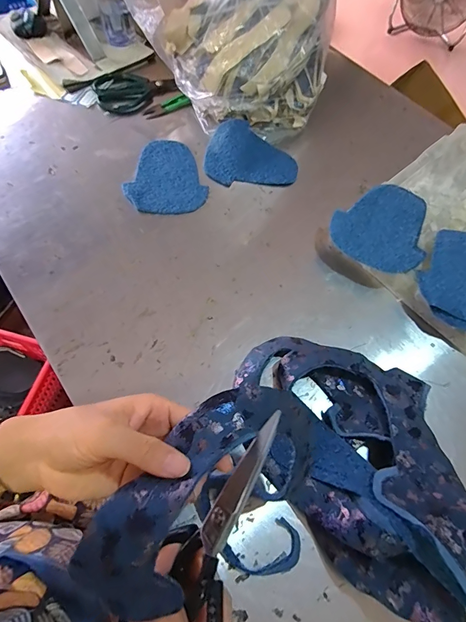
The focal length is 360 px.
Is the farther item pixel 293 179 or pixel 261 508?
pixel 293 179

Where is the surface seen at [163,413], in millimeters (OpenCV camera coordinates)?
(-48, 72, 249)

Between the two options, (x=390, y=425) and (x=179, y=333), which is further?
(x=179, y=333)

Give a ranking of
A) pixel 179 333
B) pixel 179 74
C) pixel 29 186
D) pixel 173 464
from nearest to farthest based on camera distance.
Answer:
pixel 173 464
pixel 179 333
pixel 29 186
pixel 179 74

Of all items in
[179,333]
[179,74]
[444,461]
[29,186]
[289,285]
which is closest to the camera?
[444,461]

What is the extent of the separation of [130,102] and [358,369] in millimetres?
623

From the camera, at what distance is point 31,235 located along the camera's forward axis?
1.686 ft

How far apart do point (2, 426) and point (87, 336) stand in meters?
0.203

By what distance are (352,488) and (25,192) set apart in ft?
1.977

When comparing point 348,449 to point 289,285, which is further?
point 289,285

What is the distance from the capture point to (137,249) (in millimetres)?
512

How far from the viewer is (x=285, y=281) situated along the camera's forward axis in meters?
0.504

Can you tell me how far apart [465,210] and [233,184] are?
37.8 cm

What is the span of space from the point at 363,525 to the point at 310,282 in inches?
11.74

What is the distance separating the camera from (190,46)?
1.878ft

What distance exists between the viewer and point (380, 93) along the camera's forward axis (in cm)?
75.1

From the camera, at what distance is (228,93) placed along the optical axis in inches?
23.50

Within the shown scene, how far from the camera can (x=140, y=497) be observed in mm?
205

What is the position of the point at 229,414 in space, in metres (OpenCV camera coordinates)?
(-0.002, 0.068, 0.234)

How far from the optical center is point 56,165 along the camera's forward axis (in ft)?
1.922

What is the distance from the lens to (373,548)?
31.7 cm

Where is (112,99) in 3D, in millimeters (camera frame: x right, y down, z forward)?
(-226, -394, 667)

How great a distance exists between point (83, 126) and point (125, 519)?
0.663 metres
